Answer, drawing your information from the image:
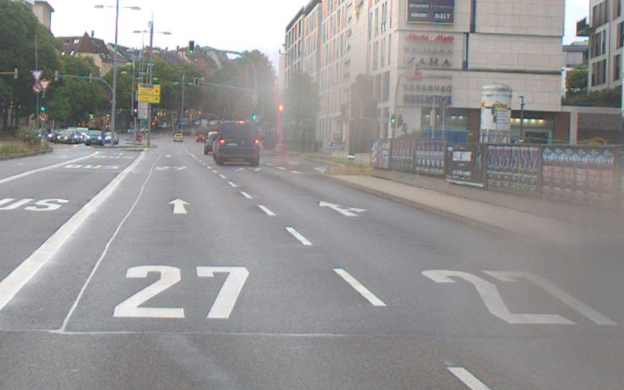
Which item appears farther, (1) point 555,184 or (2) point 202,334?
(1) point 555,184

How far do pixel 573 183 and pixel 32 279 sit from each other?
1109 centimetres

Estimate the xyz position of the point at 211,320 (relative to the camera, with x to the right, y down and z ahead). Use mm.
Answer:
(-822, 970, 10280)

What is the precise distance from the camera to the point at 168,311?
10823 mm

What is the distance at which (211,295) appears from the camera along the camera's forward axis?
39.0 ft

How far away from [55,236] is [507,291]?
7.35 meters

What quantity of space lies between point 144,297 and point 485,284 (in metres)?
3.77

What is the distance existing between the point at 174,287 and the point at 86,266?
2191 mm

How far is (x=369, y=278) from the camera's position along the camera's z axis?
13626mm

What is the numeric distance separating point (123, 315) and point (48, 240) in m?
7.04

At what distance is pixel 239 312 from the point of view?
35.5 ft

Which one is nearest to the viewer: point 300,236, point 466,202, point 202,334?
point 202,334

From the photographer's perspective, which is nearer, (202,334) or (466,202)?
(202,334)

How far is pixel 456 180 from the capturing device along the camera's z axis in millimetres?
29881

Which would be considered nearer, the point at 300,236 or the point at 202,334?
the point at 202,334

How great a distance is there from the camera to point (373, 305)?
11520mm

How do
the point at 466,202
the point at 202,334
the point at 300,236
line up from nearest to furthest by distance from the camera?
the point at 202,334
the point at 300,236
the point at 466,202

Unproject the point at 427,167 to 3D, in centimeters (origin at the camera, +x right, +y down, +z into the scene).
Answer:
(299, -68, 3332)

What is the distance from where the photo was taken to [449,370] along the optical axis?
28.0 ft

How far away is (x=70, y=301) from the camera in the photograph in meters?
11.3

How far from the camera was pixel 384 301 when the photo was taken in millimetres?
11822

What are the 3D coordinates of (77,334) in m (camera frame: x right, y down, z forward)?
(-1.76, 1.00, 9.48)

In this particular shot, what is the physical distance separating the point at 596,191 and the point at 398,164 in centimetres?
1779
